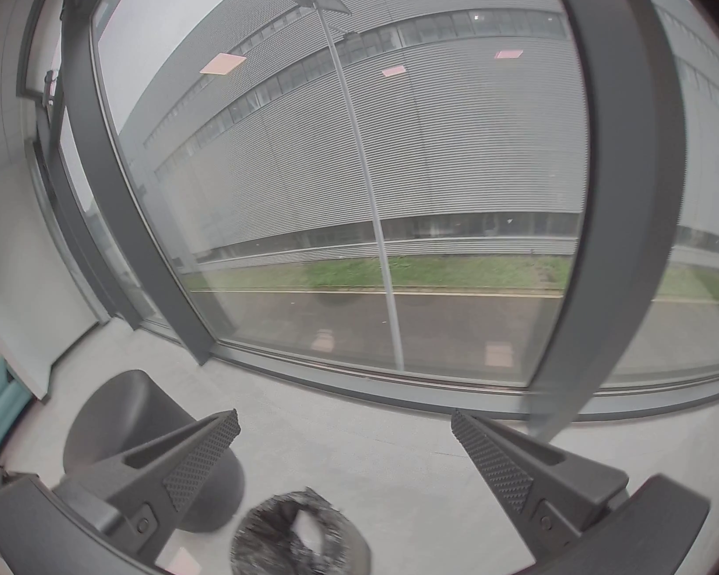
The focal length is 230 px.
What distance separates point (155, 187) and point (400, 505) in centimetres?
126.5

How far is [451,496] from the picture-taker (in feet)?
1.366

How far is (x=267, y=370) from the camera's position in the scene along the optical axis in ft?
2.811

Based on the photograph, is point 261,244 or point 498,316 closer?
point 498,316

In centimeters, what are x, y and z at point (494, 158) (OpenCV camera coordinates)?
(22.1, -21.1, 31.9)

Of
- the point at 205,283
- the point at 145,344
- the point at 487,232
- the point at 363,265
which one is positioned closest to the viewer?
the point at 487,232

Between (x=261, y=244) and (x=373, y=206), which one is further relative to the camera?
(x=261, y=244)

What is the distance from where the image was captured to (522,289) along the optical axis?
1.396ft

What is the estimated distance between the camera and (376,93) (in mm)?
319

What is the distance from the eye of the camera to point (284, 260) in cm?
61.3

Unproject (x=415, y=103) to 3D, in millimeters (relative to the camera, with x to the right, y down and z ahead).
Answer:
(95, -296, 311)

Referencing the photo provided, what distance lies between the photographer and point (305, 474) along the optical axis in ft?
1.713

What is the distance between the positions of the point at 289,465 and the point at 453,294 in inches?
26.06

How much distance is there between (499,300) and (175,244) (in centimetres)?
111.4

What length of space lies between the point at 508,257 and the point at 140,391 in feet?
2.629

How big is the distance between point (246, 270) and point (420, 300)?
542 mm

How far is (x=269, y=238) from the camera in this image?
58.7 centimetres

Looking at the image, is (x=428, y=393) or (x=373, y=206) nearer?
(x=373, y=206)

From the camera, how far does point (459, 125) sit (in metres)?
0.309

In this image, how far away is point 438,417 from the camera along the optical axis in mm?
599

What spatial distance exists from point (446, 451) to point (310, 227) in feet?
2.223

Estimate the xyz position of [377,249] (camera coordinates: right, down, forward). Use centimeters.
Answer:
(4.0, -8.2, 50.0)

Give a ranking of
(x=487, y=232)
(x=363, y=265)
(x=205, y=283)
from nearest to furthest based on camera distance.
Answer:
(x=487, y=232) < (x=363, y=265) < (x=205, y=283)
